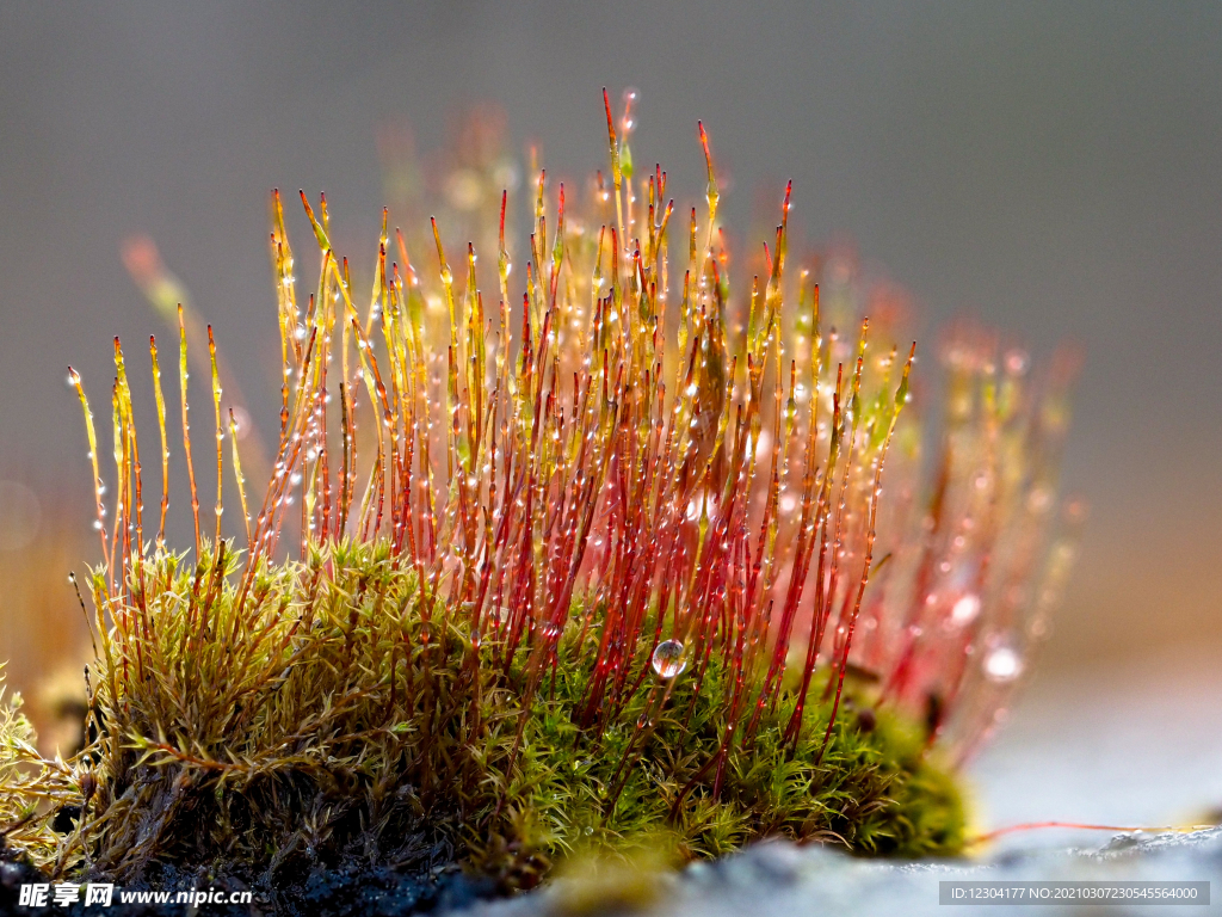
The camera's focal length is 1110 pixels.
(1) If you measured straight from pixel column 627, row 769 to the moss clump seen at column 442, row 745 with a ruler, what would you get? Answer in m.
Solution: Around 0.01 m
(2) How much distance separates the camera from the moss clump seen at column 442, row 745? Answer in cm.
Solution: Around 5 cm
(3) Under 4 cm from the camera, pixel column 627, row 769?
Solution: No
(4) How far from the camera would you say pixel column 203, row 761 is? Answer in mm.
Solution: Around 52 mm
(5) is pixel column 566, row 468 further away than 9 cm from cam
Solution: No
